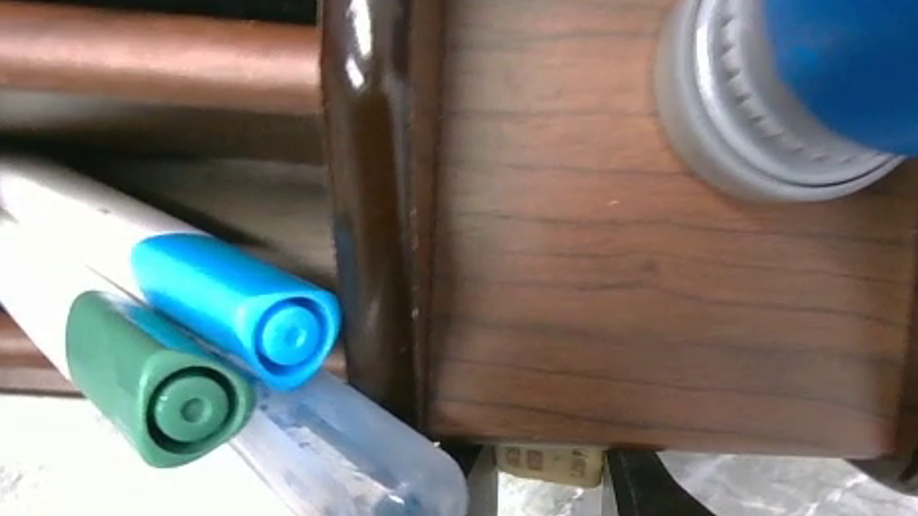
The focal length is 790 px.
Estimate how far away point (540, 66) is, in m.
0.102
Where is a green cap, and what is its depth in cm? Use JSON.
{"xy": [178, 403], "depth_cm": 8.0}
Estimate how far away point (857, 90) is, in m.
0.061
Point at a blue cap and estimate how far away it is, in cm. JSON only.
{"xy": [275, 323], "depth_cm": 8.7}
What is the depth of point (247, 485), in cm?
19.4
